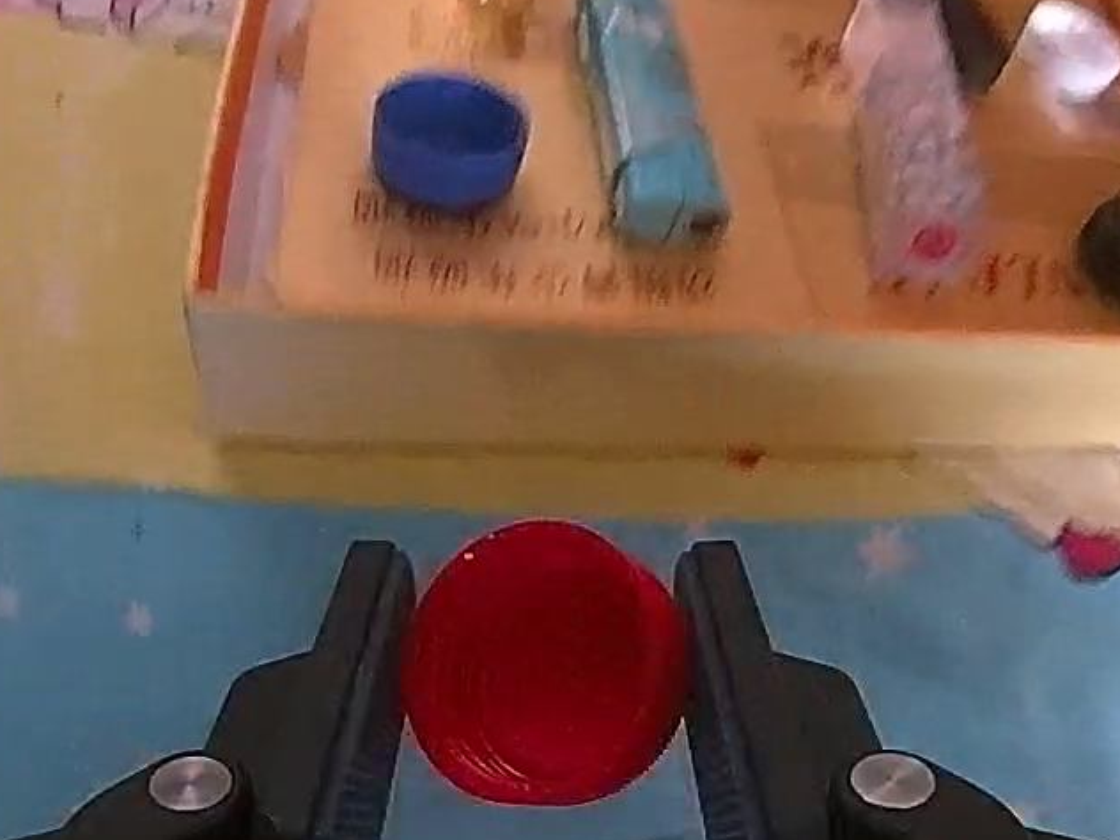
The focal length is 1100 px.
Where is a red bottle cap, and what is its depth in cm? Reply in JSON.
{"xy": [544, 681], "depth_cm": 10.8}
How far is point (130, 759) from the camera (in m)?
0.133
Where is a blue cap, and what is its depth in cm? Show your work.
Pixel: (445, 139)
Edges: (370, 139), (525, 152)
Apparent span = √((525 - 370)² + (152 - 139)²) = 156 px
Real span ≈ 2.9 cm
Distance from the camera = focal length × real span / apparent span = 1100 × 2.9 / 156 = 20.4 cm
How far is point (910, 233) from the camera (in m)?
0.209
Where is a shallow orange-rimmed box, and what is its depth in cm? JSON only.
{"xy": [746, 380], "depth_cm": 16.7}
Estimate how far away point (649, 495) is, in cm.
17.6
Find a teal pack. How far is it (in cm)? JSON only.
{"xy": [651, 103], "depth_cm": 22.2}
